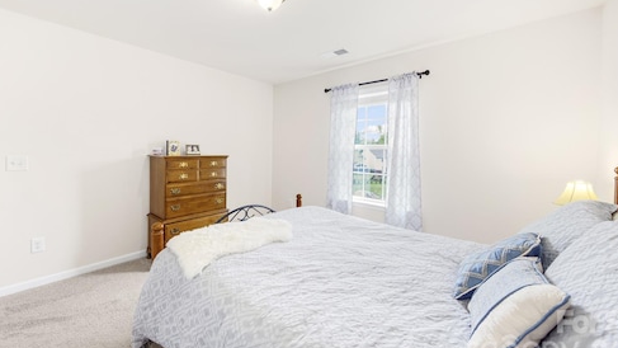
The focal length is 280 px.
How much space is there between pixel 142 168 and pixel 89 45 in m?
1.41

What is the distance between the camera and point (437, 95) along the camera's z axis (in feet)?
10.8

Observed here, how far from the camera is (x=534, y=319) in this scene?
0.84m

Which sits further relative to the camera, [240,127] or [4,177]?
[240,127]

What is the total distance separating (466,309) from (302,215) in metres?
1.43

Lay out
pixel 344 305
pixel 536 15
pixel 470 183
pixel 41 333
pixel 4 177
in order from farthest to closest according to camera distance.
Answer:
pixel 470 183 → pixel 536 15 → pixel 4 177 → pixel 41 333 → pixel 344 305

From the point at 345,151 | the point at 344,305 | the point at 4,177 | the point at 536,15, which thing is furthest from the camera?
the point at 345,151

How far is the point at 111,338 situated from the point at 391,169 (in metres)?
3.12

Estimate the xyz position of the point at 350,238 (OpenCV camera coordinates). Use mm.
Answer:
(272, 433, 2016)

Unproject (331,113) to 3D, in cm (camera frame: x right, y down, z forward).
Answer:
(30, -88, 403)

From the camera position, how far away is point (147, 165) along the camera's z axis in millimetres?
3227

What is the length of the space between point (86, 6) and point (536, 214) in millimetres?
4407

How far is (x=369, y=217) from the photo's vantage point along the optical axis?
3.89 meters

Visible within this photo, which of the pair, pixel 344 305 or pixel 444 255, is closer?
pixel 344 305

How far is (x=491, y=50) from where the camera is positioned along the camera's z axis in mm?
2938

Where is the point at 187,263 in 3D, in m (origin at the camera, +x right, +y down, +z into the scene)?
(-0.63, 0.45, 1.41)

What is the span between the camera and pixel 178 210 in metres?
3.12

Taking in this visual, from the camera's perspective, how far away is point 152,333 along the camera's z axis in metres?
1.50

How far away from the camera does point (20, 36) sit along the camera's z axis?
7.13 feet

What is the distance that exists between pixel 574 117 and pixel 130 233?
14.9 ft

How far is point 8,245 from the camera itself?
2.25 meters

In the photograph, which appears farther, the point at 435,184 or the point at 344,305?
the point at 435,184

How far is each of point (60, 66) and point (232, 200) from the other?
2652 mm
